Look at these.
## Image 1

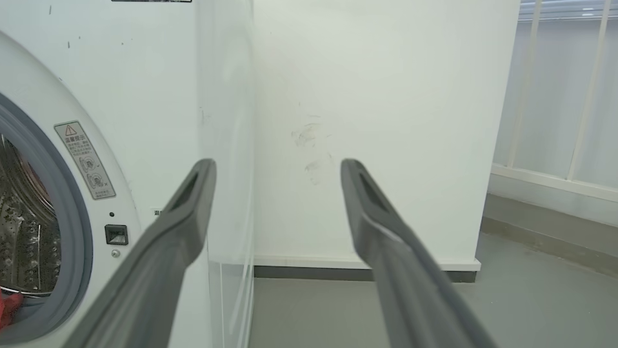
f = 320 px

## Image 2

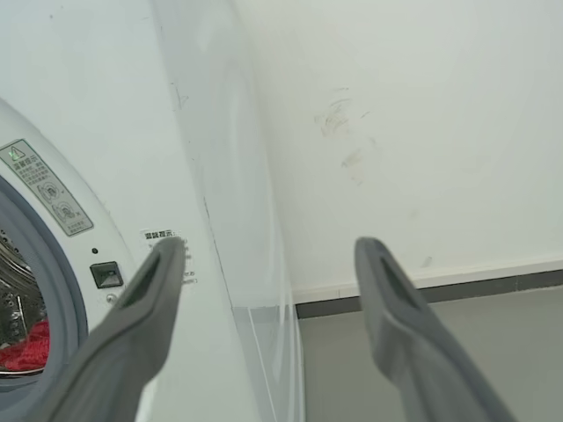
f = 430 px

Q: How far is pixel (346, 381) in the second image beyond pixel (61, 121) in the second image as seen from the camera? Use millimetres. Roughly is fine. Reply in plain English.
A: Roughly 574 mm farther from the camera.
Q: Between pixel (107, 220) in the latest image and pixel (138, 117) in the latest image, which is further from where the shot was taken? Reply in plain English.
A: Looks like pixel (107, 220) in the latest image.
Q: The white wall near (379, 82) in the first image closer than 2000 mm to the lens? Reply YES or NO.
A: YES
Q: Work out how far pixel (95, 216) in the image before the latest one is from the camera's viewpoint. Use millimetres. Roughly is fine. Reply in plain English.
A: Depth: 313 mm.
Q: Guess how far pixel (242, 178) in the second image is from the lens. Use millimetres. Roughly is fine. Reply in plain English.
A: The camera is 485 mm from pixel (242, 178) in the second image.
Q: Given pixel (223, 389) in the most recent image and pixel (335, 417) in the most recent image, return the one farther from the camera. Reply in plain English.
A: Pixel (335, 417) in the most recent image sits farther back.
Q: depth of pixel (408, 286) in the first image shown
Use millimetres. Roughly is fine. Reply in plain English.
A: I'd say 75 mm.
